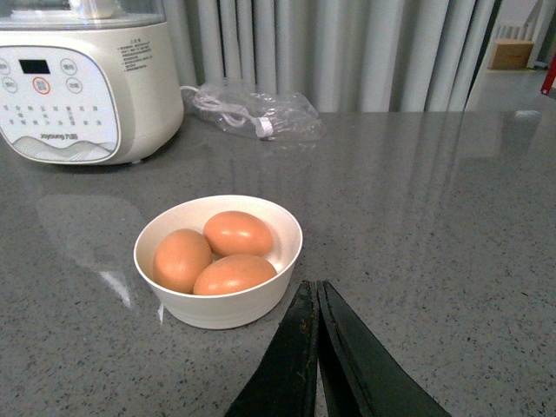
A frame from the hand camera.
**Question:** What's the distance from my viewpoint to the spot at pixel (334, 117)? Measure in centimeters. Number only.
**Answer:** 65.3

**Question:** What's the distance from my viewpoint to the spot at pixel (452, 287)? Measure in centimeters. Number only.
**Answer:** 27.1

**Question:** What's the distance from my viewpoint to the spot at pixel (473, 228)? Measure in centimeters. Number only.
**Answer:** 33.9

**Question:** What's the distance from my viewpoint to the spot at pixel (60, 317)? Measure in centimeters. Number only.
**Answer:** 24.9

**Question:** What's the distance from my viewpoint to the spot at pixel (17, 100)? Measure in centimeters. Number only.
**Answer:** 38.7

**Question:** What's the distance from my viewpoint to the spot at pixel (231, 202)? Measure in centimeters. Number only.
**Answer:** 29.4

